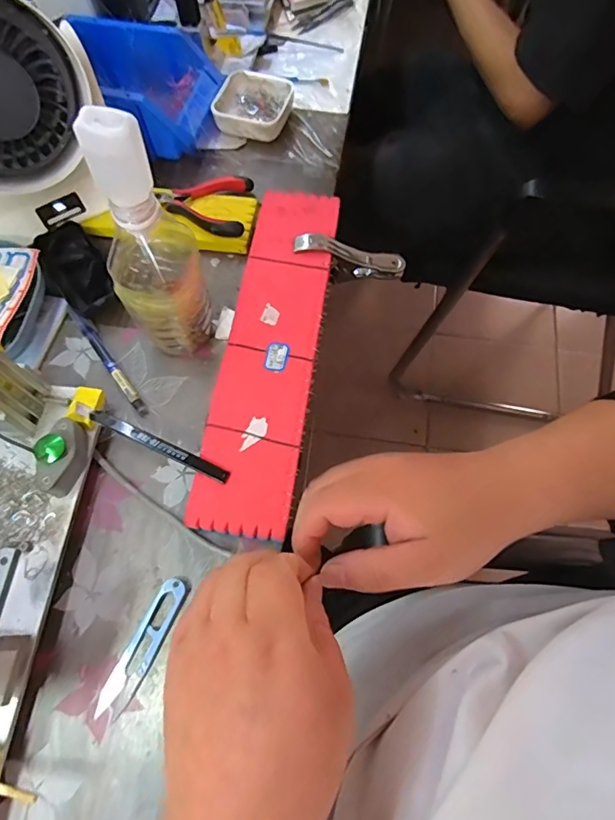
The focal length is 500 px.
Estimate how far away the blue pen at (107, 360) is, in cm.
46.2
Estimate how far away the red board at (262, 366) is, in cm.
44.6
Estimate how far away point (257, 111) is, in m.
0.56
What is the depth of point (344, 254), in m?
0.49
